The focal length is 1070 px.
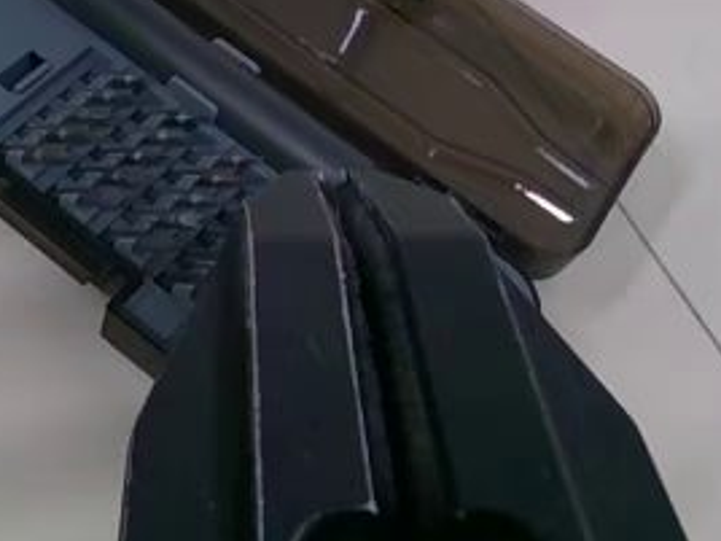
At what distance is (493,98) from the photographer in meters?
0.306

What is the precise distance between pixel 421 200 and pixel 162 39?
0.636 ft

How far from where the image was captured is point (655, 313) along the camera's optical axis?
293mm

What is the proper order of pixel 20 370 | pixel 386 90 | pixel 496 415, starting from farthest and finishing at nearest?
pixel 386 90, pixel 20 370, pixel 496 415

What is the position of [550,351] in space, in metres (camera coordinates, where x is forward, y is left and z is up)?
(0.073, -0.012, -0.005)

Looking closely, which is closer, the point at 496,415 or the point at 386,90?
the point at 496,415

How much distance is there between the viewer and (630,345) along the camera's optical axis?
0.935ft

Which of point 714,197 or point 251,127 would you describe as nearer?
point 251,127

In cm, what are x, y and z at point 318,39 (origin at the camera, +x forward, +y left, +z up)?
(29.5, 1.2, 6.5)

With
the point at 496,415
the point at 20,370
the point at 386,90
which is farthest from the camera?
the point at 386,90

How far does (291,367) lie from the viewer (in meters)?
0.067

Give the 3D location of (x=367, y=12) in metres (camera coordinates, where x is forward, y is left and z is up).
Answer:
(0.307, -0.002, 0.076)

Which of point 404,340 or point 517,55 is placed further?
point 517,55

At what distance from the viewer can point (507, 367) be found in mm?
69

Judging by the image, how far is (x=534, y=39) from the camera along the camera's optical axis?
321 mm

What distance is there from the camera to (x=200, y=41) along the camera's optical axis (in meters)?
0.268

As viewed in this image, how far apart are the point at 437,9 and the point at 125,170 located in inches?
4.84

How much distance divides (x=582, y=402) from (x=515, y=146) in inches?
9.21

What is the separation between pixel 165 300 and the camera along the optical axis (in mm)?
226

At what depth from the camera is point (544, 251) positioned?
0.929 feet

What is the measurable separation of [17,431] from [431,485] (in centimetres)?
17.1

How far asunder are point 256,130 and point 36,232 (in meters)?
0.060

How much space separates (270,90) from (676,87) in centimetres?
14.3
